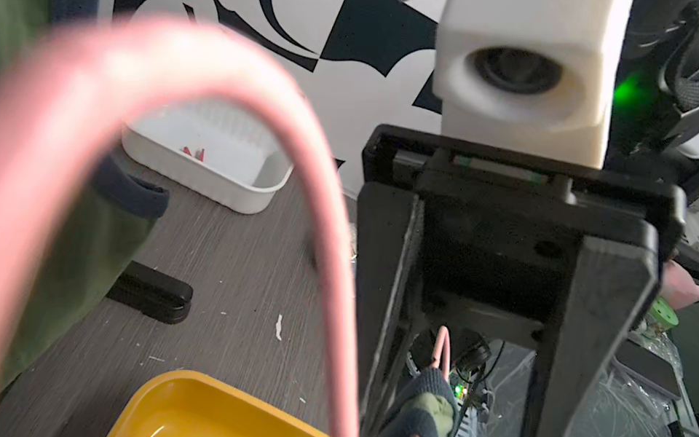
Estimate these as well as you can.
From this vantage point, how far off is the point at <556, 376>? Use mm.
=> 131
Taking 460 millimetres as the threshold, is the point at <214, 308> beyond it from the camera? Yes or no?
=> Yes
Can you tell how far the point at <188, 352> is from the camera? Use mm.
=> 552
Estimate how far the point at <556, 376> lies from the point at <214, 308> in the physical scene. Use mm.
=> 521
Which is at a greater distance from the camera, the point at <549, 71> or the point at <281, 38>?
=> point at <281, 38>
